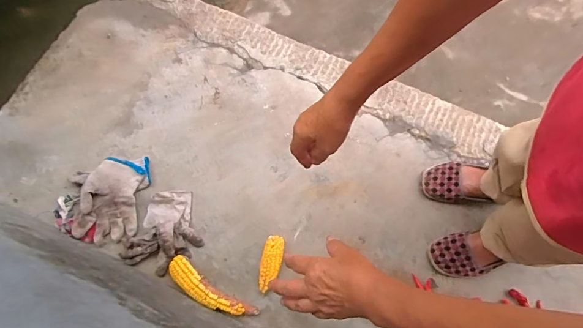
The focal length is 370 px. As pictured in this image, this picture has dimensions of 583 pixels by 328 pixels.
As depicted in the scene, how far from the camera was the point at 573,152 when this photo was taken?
1.347 feet

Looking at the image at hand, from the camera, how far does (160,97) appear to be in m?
0.87

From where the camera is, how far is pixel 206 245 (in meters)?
0.77

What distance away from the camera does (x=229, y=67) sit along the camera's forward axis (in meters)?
0.90

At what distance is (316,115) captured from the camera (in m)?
0.42

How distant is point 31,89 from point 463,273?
41.71 inches

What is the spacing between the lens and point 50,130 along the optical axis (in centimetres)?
84.7

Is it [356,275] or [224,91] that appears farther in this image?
[224,91]

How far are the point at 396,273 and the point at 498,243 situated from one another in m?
0.20

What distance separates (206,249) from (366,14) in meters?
1.41

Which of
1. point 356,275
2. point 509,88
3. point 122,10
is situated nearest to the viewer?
point 356,275

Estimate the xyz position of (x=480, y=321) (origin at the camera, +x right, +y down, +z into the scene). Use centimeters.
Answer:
(14.2, 11.8, 27.5)

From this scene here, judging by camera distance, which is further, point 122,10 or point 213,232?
point 122,10

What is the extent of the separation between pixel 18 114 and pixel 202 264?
56.5cm

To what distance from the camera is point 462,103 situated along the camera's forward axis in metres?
1.60

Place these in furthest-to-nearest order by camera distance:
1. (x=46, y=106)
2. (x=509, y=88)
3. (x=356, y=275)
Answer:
(x=509, y=88), (x=46, y=106), (x=356, y=275)

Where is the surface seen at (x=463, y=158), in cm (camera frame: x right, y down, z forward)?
(39.5, -1.2, 84.3)

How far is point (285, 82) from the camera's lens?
2.907ft

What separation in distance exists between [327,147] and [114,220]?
1.810 feet

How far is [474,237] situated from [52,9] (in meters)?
1.84

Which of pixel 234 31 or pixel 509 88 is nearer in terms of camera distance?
pixel 234 31

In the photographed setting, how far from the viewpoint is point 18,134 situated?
839 millimetres

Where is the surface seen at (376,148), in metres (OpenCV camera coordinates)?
(0.194, -0.036, 0.837)
